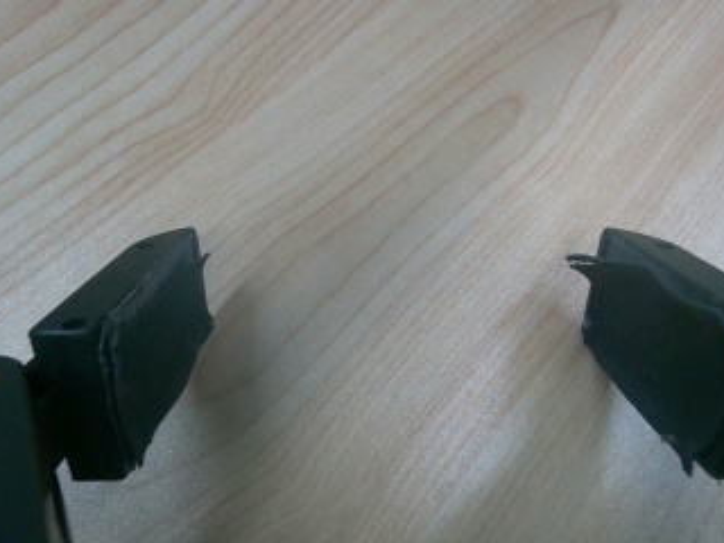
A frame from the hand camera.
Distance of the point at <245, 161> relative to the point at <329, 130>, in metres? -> 0.022 metres
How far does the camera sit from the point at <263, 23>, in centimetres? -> 13.9 centimetres
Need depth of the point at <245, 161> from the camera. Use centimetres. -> 12.0 centimetres
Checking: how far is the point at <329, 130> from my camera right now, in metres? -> 0.124 metres
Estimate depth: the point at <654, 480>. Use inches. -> 3.6 inches
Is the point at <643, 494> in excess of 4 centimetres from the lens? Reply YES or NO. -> YES
